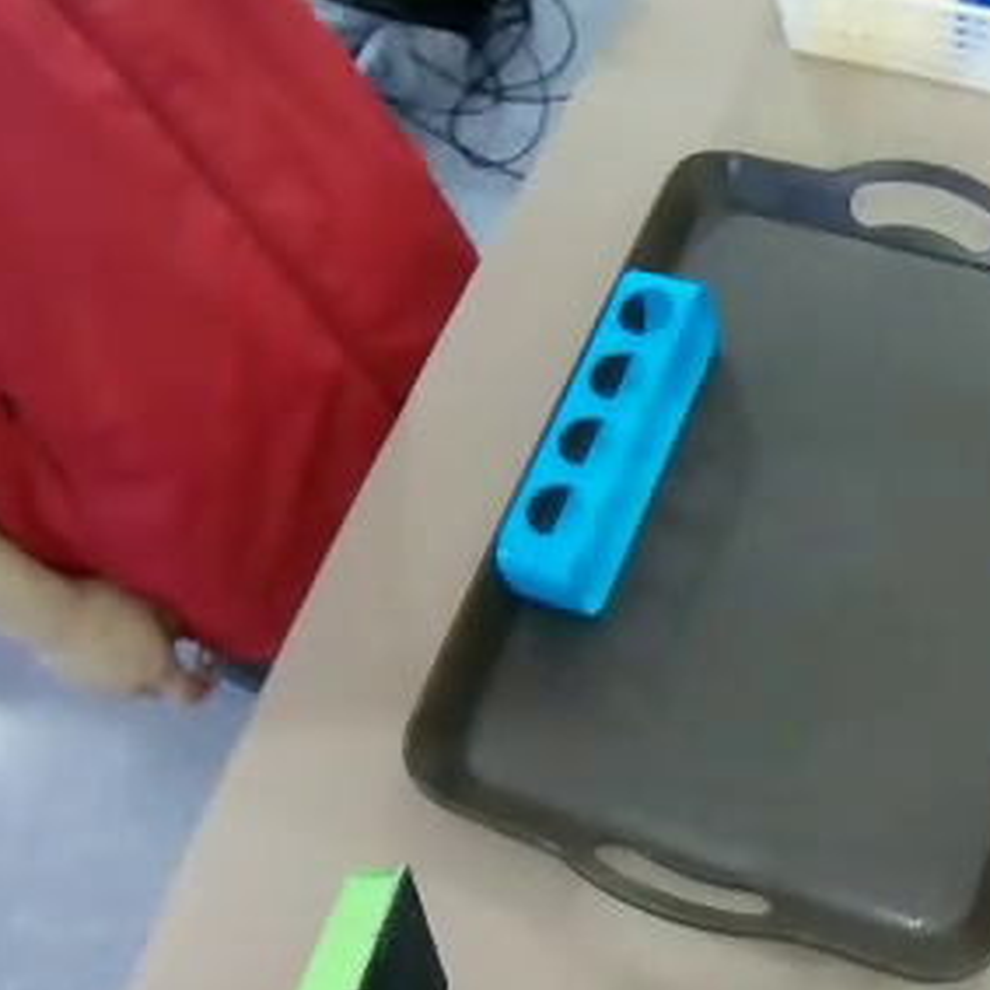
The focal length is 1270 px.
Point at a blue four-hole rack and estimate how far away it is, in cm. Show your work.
Pixel: (603, 442)
Endpoints: (536, 604), (681, 278)
Size in pixels = √((681 - 536)² + (604 - 278)²) = 357 px
Physical size ≈ 17.6 cm
Depth = focal length × physical size / size in pixels = 1270 × 17.6 / 357 = 62.6 cm
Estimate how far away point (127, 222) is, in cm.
59.1
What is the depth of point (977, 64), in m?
0.708
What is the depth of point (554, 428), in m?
0.596
